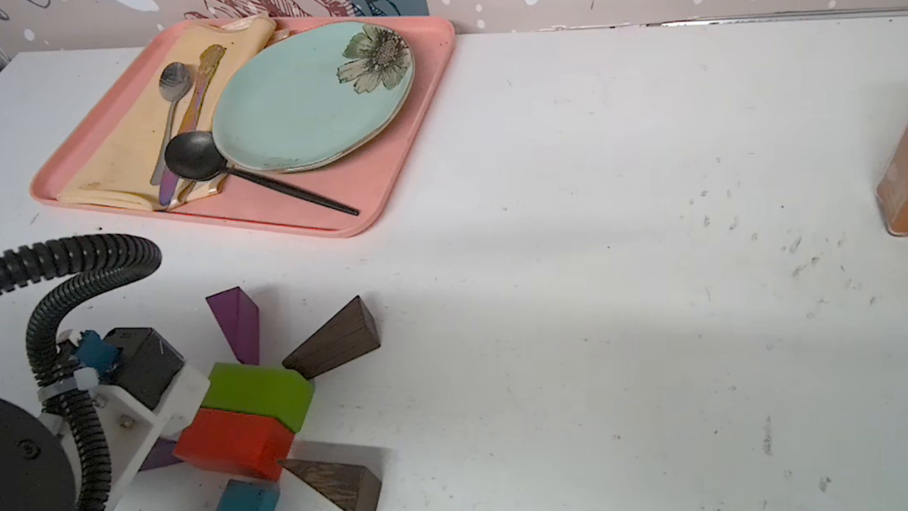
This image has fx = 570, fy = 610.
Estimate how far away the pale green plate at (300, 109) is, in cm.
52.0
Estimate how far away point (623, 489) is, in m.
0.319
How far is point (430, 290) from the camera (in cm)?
41.7
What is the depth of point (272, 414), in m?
0.350
